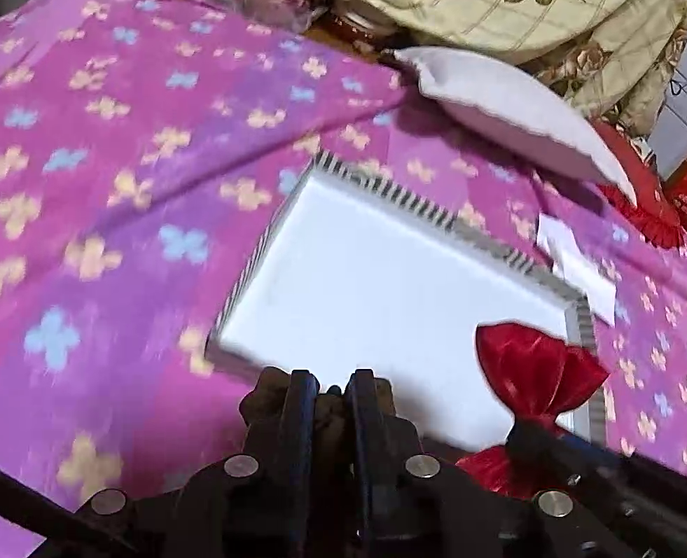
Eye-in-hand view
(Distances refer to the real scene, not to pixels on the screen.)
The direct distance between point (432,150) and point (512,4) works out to 55.7 centimeters.
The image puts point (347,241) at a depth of 38.0 centimeters.
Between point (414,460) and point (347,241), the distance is 30.6 centimeters.
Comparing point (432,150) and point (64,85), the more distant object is point (432,150).
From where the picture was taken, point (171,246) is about 30.9 centimeters away.
